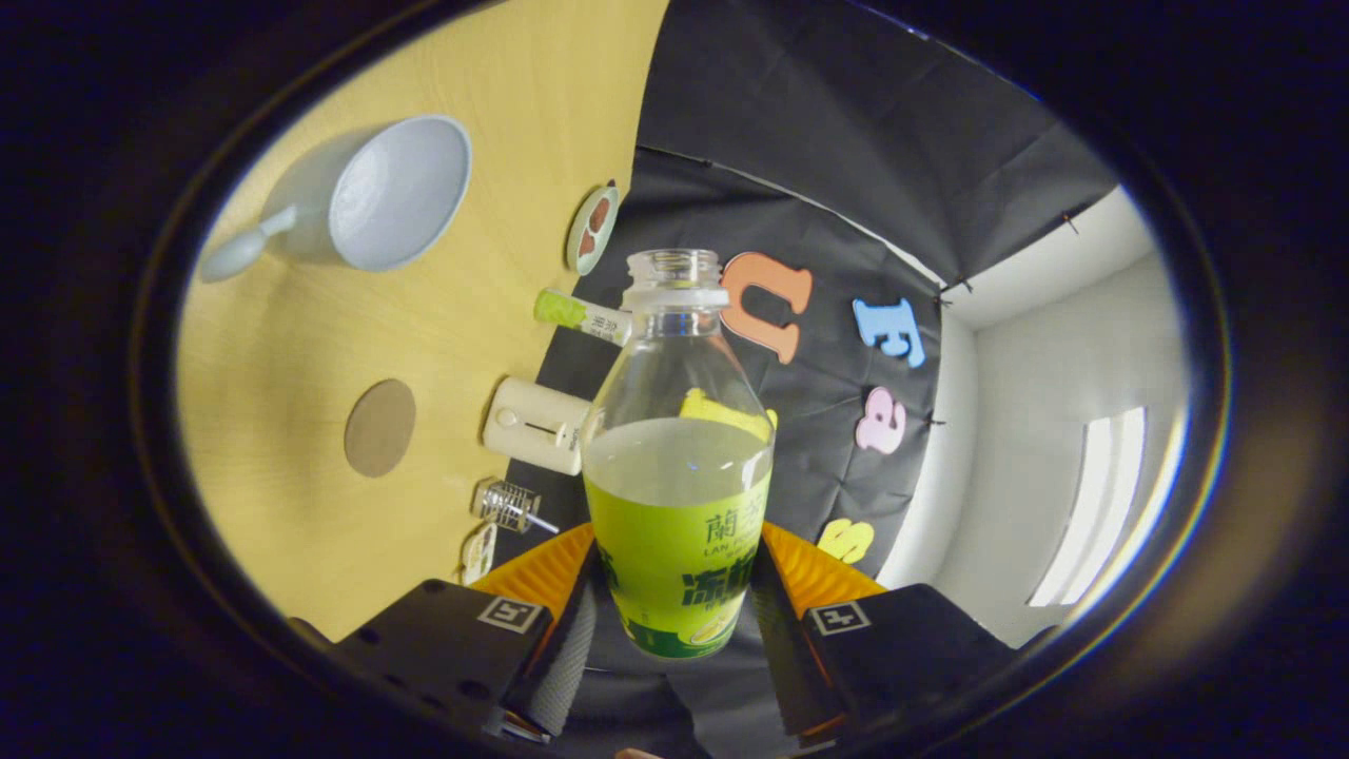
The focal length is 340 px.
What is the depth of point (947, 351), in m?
1.21
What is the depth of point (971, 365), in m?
1.31
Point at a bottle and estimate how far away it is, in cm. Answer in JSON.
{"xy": [677, 428], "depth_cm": 9.0}
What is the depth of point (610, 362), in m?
0.74
